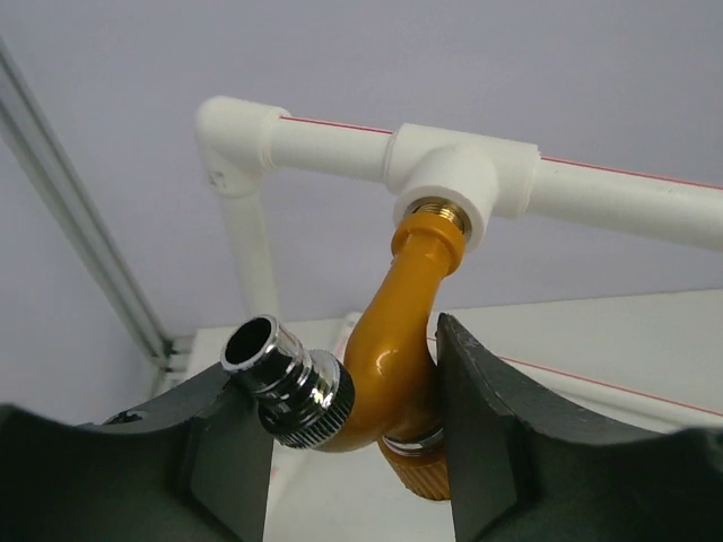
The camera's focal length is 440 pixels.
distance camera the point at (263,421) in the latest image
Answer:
~10.3 cm.
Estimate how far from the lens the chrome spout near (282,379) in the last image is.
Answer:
~9.9 cm.
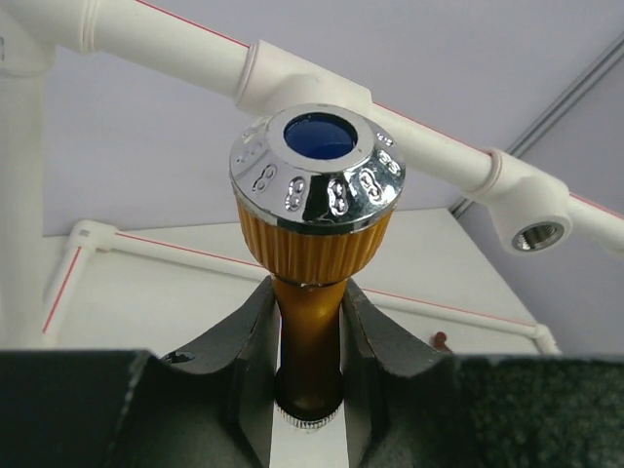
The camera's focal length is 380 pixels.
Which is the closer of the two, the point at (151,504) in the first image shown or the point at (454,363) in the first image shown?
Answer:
The point at (151,504) in the first image shown.
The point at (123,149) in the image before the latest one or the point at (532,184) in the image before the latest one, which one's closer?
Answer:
The point at (532,184) in the image before the latest one.
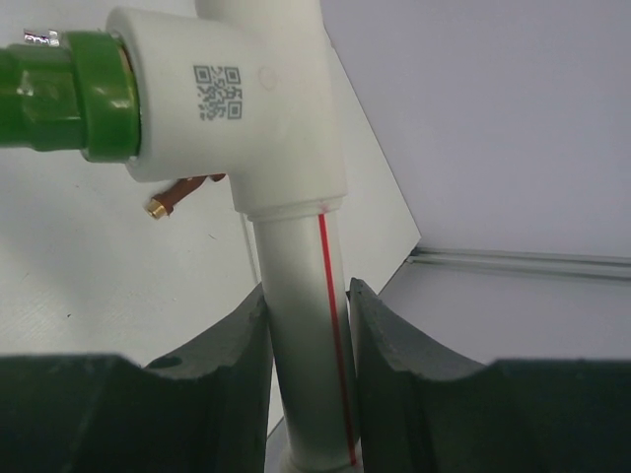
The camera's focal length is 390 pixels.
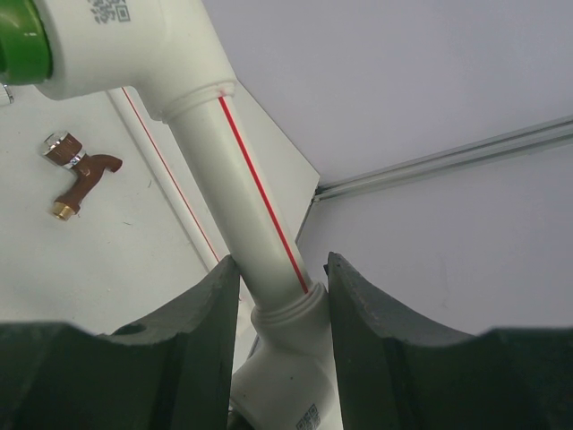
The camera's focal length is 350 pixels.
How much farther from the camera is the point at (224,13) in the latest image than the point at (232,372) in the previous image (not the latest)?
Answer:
50.2 cm.
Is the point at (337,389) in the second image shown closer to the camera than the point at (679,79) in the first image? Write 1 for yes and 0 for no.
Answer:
1
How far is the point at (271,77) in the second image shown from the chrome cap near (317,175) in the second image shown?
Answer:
~10.1 cm.
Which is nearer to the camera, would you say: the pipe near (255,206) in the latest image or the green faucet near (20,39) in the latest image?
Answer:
The green faucet.
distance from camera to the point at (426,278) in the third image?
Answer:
~77.4 cm.
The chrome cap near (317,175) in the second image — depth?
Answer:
~8.8 cm.
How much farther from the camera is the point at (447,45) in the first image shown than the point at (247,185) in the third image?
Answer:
28.5 cm.
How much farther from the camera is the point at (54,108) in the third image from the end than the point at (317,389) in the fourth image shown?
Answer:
24.3 cm.
